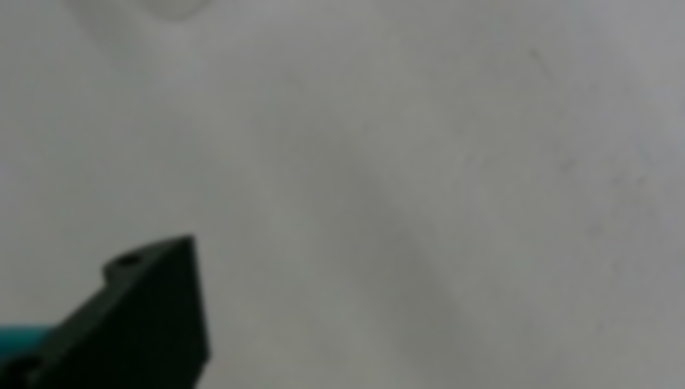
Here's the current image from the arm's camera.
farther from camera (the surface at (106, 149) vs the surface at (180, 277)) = the surface at (106, 149)
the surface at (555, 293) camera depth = 20.4 centimeters
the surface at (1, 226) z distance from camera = 21.3 centimeters
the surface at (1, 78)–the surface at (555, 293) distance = 21.8 centimeters
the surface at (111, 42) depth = 21.3 centimeters
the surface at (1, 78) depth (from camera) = 21.4 centimeters
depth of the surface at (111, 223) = 21.1 centimeters
